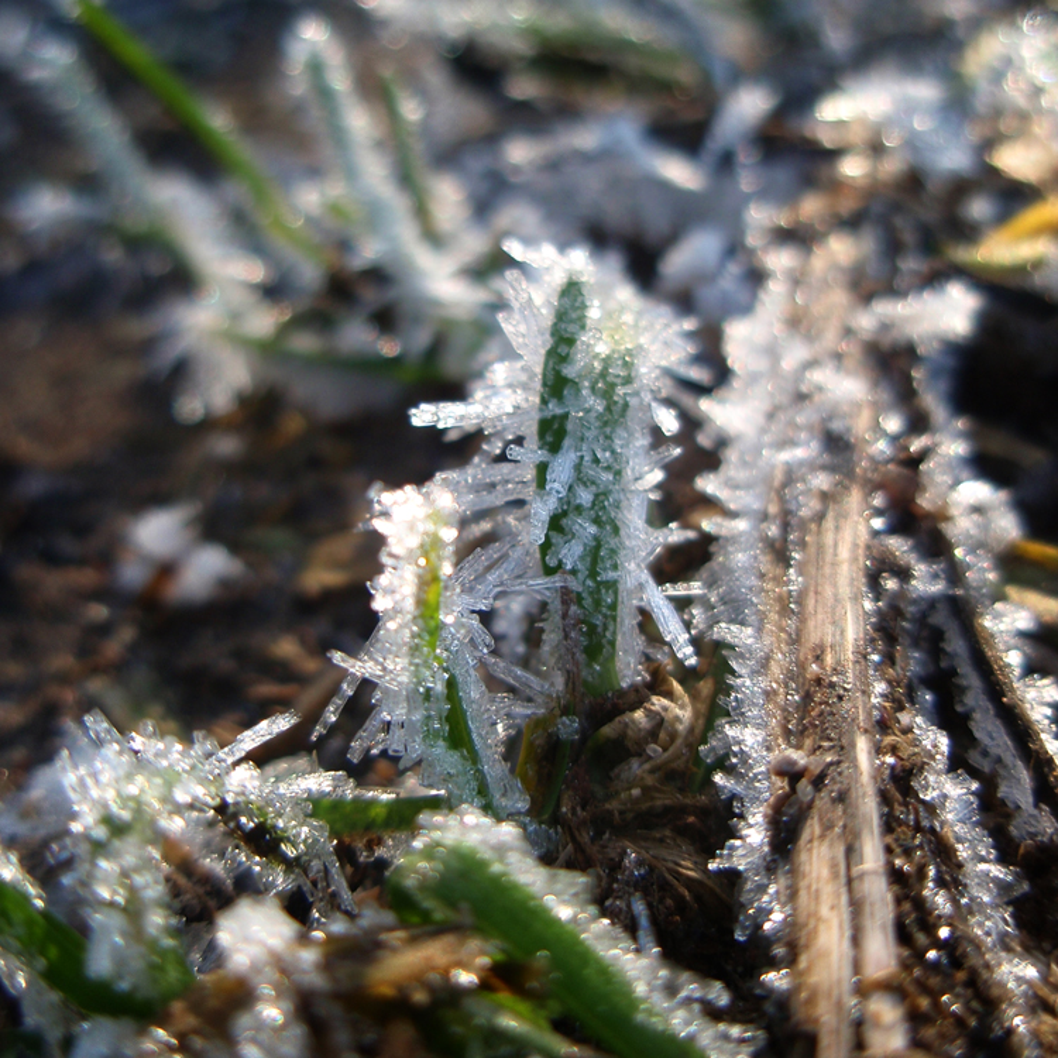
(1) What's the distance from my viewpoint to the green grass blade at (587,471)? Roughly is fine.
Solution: 6cm.
